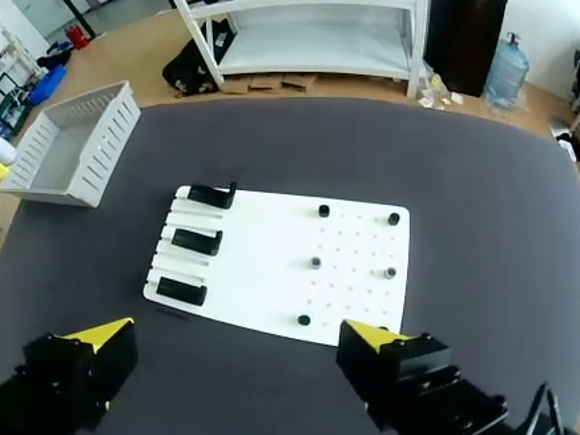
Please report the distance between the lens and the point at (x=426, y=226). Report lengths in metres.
Maybe 0.301 metres.

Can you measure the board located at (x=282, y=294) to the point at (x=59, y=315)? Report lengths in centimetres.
My estimate is 35.2 centimetres.

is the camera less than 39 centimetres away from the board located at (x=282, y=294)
Yep

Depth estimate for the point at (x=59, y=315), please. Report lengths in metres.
I'd estimate 0.306 metres.

